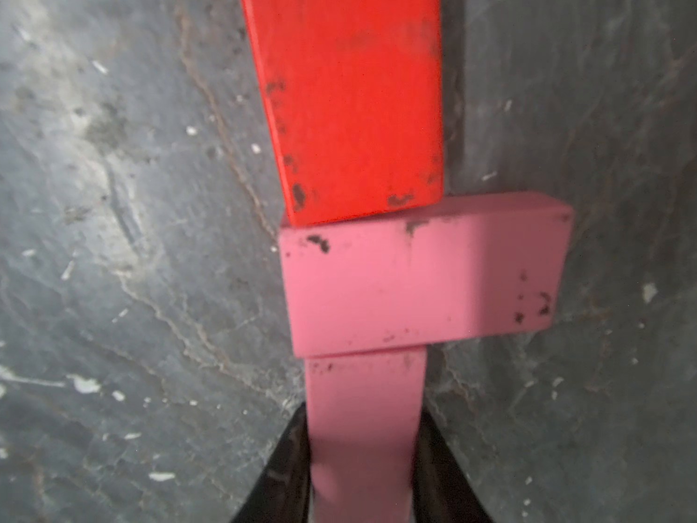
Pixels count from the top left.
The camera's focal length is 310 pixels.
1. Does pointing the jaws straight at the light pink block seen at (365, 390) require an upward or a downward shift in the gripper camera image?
Up from the camera's view.
